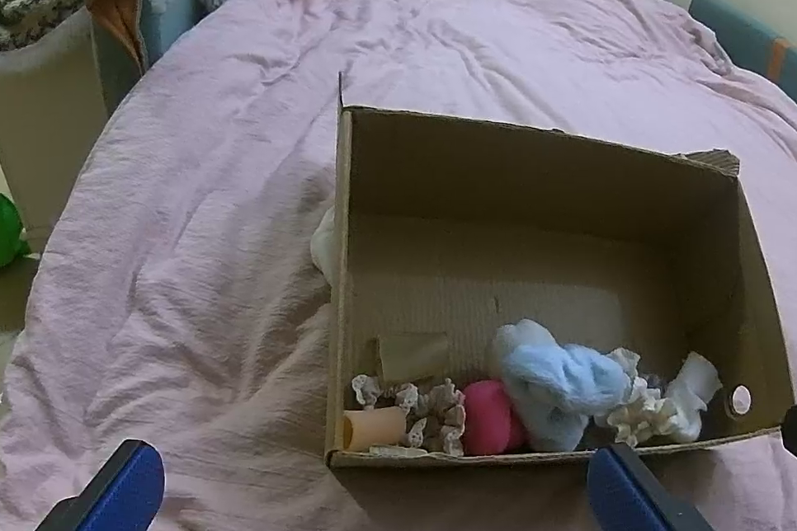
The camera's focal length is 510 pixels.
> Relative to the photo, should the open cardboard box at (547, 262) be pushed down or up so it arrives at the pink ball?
Down.
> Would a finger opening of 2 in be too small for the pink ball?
Nope.
